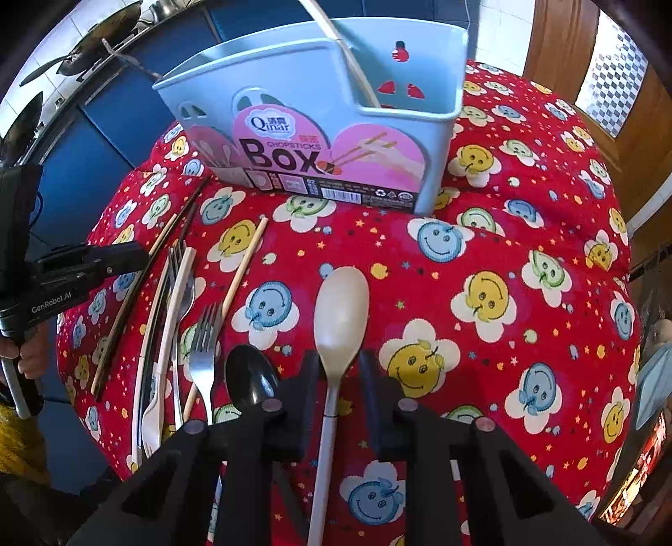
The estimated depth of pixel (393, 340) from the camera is 12.5 centimetres.
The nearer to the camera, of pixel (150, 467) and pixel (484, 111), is pixel (150, 467).
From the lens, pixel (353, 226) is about 15.3 centimetres away.
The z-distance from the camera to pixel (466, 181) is 16.5 centimetres.
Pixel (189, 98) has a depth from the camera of 10.4 centimetres.
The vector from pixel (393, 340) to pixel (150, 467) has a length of 11.7 centimetres.
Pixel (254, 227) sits 16.4 centimetres from the camera.
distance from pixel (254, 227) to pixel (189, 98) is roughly 10.3 centimetres
